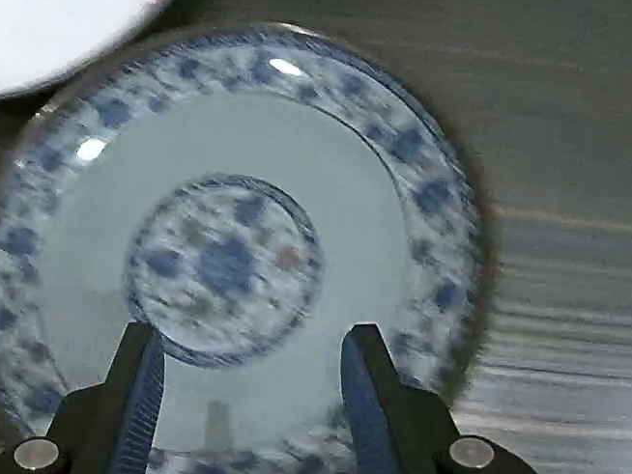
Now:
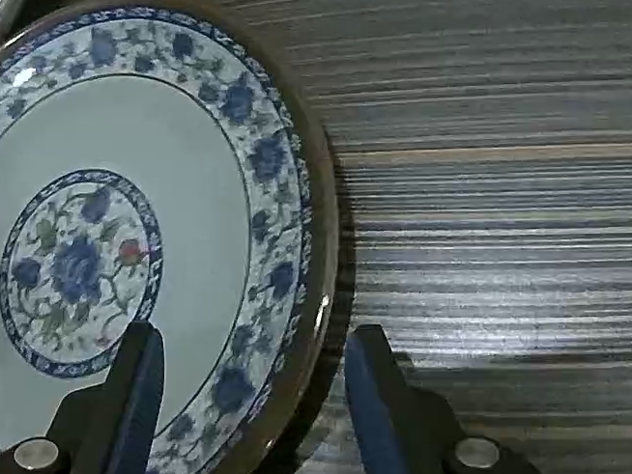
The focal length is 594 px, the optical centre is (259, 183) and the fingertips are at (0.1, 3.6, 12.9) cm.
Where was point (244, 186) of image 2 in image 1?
[405, 216]
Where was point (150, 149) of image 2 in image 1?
[309, 169]
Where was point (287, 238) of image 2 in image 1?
[451, 264]
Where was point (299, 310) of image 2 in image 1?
[468, 323]
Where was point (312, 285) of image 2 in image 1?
[480, 304]
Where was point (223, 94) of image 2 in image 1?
[390, 135]
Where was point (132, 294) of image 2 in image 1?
[288, 296]
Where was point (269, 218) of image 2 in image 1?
[431, 246]
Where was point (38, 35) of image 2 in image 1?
[195, 39]
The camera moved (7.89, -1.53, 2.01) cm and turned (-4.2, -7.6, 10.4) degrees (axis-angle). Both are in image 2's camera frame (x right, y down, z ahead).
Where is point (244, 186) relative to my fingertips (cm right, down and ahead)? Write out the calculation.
In image 1: (405, 216)
Lens distortion: small
Corrected for the turn = (405, 216) rotated by (4.2, 7.6, -10.4) degrees = (491, 138)
Disparity in x = 491 - 244 = 247 px
Pixels from centre = 491 - 259 = 232 px
Depth = (focal length * move right - pixels from centre * move ahead) / disparity = (594 * 7.89 - 232 * 2.01) / 247 = (4686.66 - 466.32) / 247 = 4220.34 / 247 = 17.1 cm
Right of the camera = (x - centre x) * depth / focal length = (244 - 259) * 17.1 / 594 = -0.4 cm
Down from the camera = (y - centre y) * depth / focal length = (186 - 183) * 17.1 / 594 = 0.1 cm
Offset = (right, down, depth) - fingertips = (-0.4, 0.1, 17.1) - (0.1, 3.6, 12.9) = (-0.5, -3.5, 4.2) cm
Between the fingers? no
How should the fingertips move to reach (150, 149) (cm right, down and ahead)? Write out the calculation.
In image 1: (309, 169)
Lens distortion: small
Corrected for the turn = (309, 169) rotated by (4.2, 7.6, -10.4) degrees = (382, 108)
Disparity in x = 382 - 150 = 232 px
Pixels from centre = 382 - 259 = 123 px
Depth = (focal length * move right - pixels from centre * move ahead) / disparity = (594 * 7.89 - 123 * 2.01) / 232 = (4686.66 - 247.23) / 232 = 4439.43 / 232 = 19.1 cm
Right of the camera = (x - centre x) * depth / focal length = (150 - 259) * 19.1 / 594 = -3.5 cm
Down from the camera = (y - centre y) * depth / focal length = (149 - 183) * 19.1 / 594 = -1.1 cm
Offset = (right, down, depth) - fingertips = (-3.5, -1.1, 19.1) - (0.1, 3.6, 12.9) = (-3.6, -4.7, 6.2) cm
Between the fingers? no
